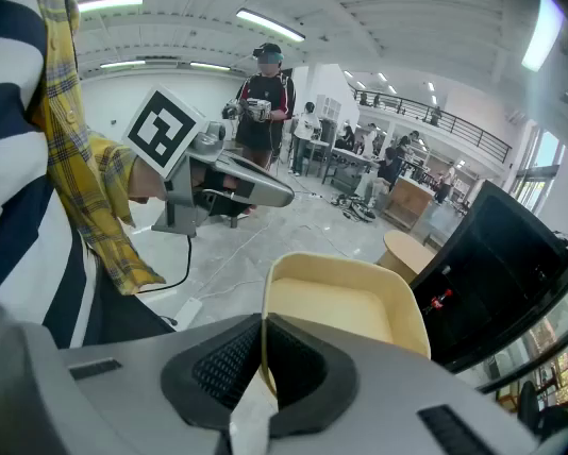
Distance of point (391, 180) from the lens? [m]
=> 2.674 m.
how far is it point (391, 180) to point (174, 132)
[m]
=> 3.396 m.
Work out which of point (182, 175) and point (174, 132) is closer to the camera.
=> Point (174, 132).
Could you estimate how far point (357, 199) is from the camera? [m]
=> 2.699 m.
